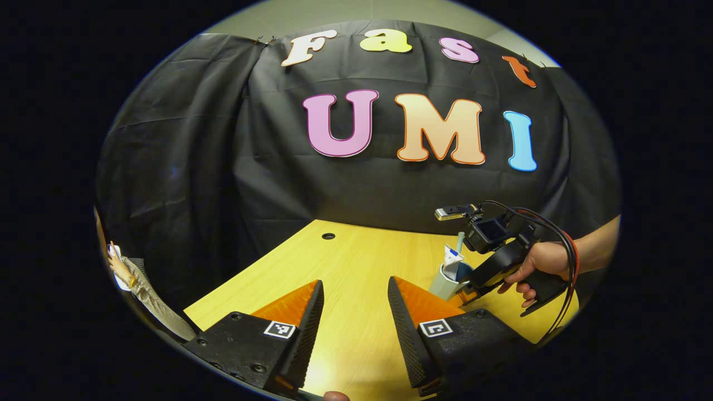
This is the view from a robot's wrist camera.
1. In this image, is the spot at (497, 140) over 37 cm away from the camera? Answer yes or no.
Yes.
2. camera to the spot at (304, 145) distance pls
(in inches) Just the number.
26.4
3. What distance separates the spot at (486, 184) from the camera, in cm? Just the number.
56.7
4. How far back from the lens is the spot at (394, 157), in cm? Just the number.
63.0
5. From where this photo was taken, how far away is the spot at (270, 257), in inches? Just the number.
19.5
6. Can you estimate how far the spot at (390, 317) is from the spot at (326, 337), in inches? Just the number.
5.4
